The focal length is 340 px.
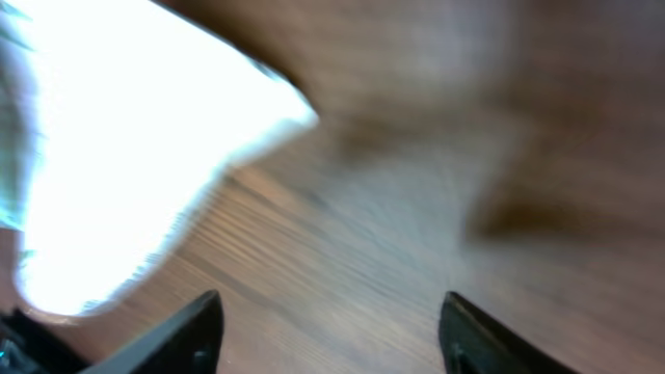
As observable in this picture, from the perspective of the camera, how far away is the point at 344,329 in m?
0.156

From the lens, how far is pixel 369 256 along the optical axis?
12.9cm

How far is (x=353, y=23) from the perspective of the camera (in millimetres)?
93

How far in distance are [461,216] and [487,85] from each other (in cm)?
4.0

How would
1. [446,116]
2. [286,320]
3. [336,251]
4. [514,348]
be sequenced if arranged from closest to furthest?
1. [514,348]
2. [446,116]
3. [336,251]
4. [286,320]

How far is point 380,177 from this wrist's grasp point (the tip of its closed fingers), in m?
0.045

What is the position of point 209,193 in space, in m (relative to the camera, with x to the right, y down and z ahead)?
(-0.055, 0.004, 0.154)

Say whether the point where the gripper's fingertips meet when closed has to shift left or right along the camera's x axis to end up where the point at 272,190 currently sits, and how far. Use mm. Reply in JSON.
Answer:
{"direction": "left", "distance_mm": 23}

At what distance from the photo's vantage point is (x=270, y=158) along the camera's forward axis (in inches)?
5.06

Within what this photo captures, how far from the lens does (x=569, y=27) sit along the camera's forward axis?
0.074 meters

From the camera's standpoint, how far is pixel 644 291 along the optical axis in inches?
3.60

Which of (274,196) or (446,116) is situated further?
(274,196)

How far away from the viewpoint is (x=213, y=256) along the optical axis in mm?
176

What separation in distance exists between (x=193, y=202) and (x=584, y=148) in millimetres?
150

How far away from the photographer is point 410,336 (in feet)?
0.456

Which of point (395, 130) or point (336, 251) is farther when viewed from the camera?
point (336, 251)

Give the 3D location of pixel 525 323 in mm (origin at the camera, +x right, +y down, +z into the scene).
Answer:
(66, 46, 112)

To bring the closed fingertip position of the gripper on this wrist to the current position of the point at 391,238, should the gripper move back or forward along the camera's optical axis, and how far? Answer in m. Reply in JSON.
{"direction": "forward", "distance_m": 0.026}

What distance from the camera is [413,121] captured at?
9.8 centimetres

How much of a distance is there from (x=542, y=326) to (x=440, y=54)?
9.4cm

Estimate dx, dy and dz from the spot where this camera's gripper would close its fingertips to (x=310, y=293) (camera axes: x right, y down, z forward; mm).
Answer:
(-9, 15, 60)

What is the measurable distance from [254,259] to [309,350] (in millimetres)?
59

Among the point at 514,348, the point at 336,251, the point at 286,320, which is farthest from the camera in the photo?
the point at 286,320

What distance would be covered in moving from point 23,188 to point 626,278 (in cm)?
27.9

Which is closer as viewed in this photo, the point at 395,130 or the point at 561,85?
the point at 561,85

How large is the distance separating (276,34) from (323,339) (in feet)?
0.453

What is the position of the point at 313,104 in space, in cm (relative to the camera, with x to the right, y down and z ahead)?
(-0.5, -2.7, 11.0)
